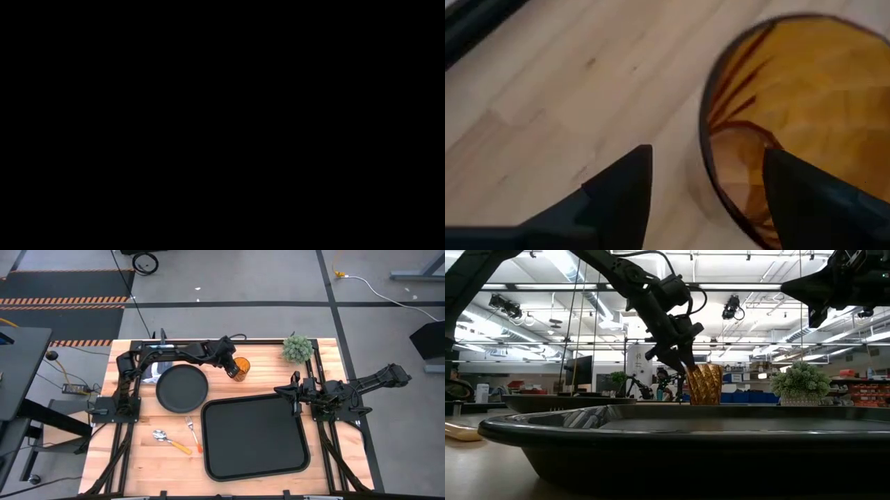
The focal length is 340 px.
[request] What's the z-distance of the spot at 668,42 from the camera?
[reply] From the lens, the spot at 668,42 is about 235 mm away.
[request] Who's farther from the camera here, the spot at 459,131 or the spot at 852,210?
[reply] Looking at the spot at 459,131 and the spot at 852,210, the one further back is the spot at 459,131.
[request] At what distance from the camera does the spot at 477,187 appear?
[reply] The spot at 477,187 lies at roughly 199 mm from the camera.
